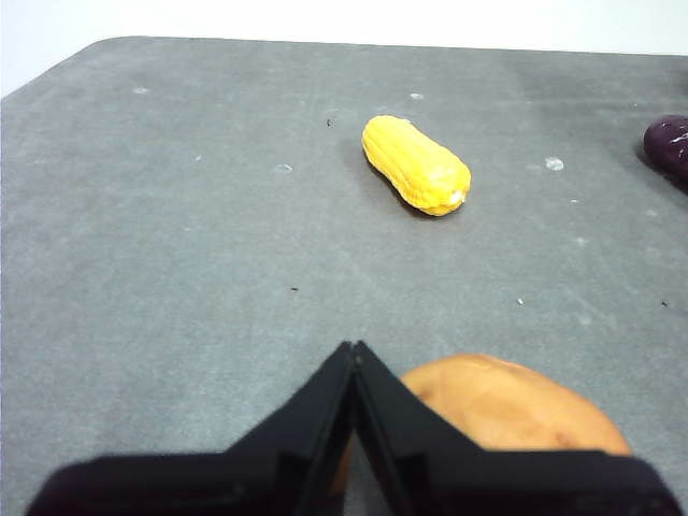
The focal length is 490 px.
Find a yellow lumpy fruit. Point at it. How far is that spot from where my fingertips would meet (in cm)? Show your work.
Where the fingertips would meet: at (356, 375), depth: about 12.3 cm
Yellow lumpy fruit: at (418, 163), depth: about 34.1 cm
Forward = object depth - fingertip depth = 34.1 - 12.3 = 21.8 cm
Right of the fingertips: about 4.5 cm
Down from the fingertips: about -9.6 cm
Distance = sqrt(forward^2 + right^2 + down^2) = sqrt(21.8^2 + 4.5^2 + (-9.6)^2) = 24.2 cm
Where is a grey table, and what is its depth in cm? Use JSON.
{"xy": [162, 270], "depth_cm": 30.0}
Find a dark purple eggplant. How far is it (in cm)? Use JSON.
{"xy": [669, 145], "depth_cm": 39.6}
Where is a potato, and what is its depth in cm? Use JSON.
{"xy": [505, 403], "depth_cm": 13.8}
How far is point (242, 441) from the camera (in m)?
0.082
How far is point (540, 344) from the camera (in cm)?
26.1
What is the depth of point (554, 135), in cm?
46.5
